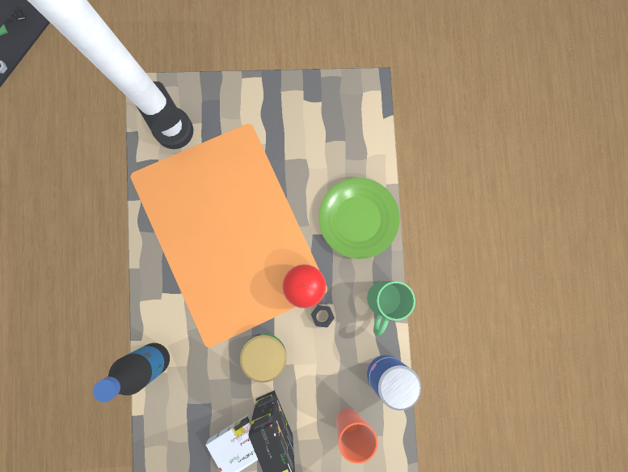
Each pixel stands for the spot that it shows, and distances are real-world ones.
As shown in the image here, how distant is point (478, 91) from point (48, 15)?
64.81 inches

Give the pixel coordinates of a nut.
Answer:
(327, 321)

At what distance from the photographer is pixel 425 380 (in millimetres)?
1644

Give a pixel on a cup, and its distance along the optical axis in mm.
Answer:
(355,437), 810 mm

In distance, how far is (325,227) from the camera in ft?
2.814

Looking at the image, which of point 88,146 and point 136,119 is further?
point 88,146

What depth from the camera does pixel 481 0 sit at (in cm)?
179.6

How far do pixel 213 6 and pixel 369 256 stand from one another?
1.353 metres

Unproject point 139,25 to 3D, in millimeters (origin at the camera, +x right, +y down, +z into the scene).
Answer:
(-663, -798, 1688)

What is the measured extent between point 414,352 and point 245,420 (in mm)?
990

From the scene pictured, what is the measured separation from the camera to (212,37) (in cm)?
170.3

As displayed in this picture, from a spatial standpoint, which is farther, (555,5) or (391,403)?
(555,5)

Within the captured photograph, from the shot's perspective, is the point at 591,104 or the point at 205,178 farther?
the point at 591,104

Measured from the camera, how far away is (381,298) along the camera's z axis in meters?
0.864

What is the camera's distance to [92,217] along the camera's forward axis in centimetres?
161.1

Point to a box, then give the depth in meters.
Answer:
(233, 448), 0.794 meters

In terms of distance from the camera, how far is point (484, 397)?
165.4cm

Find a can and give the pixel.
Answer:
[263, 358]

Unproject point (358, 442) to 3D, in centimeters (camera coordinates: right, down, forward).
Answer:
(7.9, 36.7, 78.9)

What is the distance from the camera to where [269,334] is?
0.832 metres

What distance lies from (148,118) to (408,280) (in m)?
1.192
